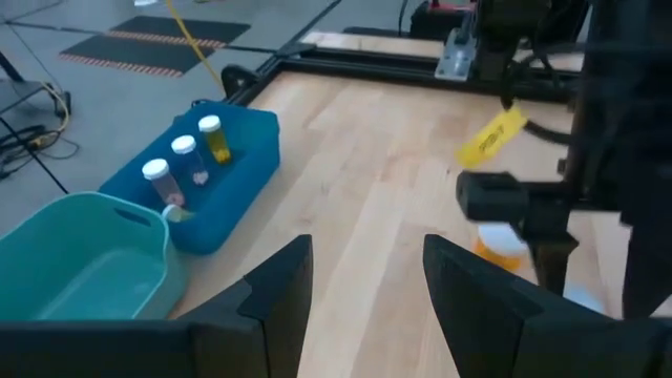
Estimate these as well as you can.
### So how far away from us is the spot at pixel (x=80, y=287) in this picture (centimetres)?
About 33.7 cm

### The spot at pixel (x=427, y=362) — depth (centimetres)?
About 26.9 cm

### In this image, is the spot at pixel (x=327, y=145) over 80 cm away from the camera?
No

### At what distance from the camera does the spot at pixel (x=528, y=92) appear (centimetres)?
About 50.0 cm

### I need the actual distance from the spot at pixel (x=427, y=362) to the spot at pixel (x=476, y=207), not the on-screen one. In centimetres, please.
About 14.8 cm

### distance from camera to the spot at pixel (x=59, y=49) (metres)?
About 3.017 m

